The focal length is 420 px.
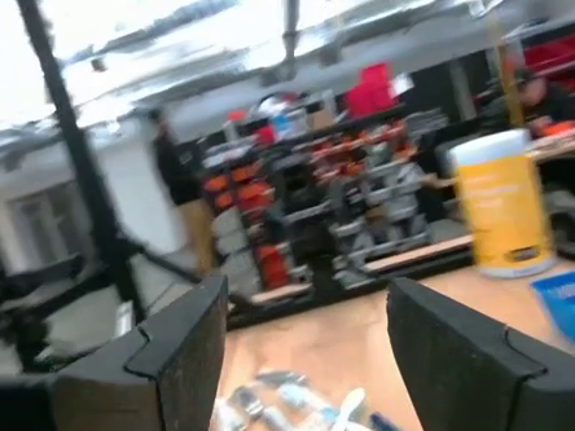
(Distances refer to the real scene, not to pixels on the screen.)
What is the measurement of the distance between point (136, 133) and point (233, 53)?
143.4 cm

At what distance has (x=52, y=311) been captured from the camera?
0.82 metres

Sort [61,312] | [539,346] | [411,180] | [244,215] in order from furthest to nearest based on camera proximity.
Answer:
[244,215] > [411,180] > [61,312] > [539,346]

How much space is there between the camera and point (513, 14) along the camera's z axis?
4494mm

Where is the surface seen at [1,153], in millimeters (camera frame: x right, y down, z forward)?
(-3108, -677, 4365)

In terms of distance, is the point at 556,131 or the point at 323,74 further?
the point at 323,74

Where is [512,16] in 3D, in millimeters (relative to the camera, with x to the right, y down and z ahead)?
(2329, -2075, 4492)

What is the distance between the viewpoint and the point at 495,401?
0.211ft

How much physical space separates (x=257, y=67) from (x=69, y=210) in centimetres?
263.9

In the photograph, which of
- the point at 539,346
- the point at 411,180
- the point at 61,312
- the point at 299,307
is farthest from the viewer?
the point at 411,180

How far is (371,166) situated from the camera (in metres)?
2.32

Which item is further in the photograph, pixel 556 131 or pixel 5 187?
pixel 5 187

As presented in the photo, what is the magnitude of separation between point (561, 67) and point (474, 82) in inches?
29.65

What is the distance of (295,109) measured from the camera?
7.931 feet

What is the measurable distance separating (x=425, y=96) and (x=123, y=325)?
4.21 metres

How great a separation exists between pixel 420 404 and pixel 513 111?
117.48 inches

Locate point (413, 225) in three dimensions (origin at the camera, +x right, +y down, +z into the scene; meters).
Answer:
(0.690, 0.057, 2.351)

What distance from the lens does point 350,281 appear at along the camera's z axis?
0.79 m

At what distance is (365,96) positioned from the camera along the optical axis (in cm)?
236.3

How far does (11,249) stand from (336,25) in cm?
429.5

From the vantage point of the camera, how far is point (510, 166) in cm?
63.1

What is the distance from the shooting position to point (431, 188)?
95.40 inches
